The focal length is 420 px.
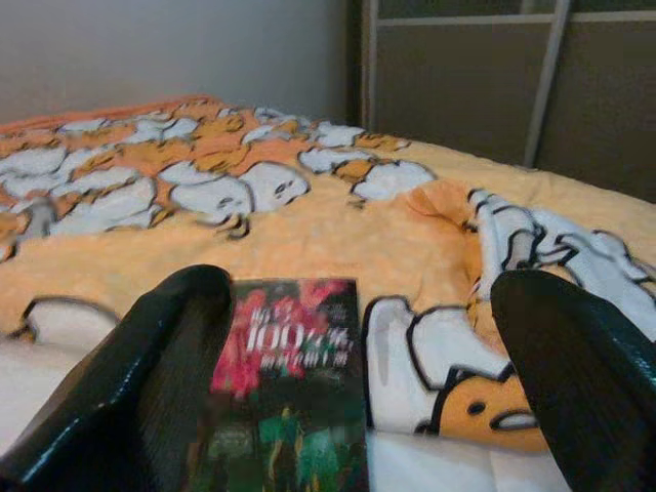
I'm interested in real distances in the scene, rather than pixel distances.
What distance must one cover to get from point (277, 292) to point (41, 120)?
3.064ft

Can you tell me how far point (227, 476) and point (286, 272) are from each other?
0.188 metres

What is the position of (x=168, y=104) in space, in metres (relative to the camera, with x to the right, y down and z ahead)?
(-0.442, -0.382, 1.110)

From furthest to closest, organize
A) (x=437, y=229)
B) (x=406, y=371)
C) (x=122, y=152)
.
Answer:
(x=122, y=152), (x=437, y=229), (x=406, y=371)

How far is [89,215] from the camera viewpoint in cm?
55.0

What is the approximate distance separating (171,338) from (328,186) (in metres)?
0.542

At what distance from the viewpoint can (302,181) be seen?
0.611 metres

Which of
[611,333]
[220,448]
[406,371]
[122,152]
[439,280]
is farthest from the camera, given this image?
[122,152]

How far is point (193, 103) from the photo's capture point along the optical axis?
110.9 cm

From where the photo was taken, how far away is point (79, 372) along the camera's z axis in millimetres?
61

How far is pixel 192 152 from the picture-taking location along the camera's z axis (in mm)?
766

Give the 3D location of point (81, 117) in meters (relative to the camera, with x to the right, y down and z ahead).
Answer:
(-0.607, -0.310, 0.991)

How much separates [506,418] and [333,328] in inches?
5.20

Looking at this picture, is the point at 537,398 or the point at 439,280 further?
the point at 439,280

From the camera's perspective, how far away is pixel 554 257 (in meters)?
0.350

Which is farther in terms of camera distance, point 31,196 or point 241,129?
point 241,129

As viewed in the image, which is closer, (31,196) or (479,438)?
(479,438)

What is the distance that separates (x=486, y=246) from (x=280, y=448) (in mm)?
239

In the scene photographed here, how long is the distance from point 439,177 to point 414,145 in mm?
184

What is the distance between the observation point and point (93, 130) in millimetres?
908

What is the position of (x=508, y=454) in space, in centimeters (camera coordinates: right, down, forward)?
(11.6, 13.7, 26.9)

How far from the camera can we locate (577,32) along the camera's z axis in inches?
40.35

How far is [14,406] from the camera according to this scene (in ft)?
0.955
